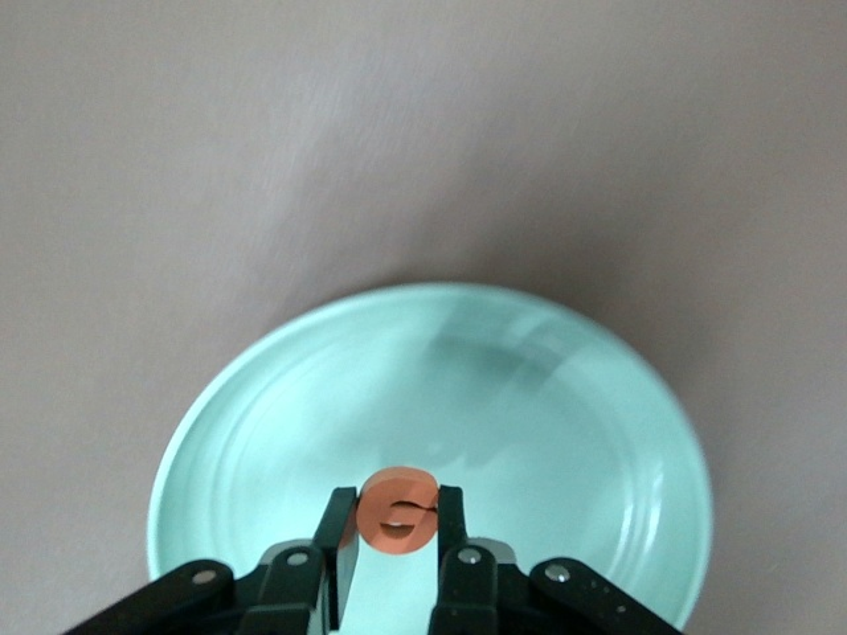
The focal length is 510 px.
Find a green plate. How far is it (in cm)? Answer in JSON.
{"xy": [483, 386], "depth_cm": 18.4}
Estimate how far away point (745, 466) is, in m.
0.21
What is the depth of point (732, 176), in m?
0.18
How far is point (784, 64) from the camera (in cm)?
17.4
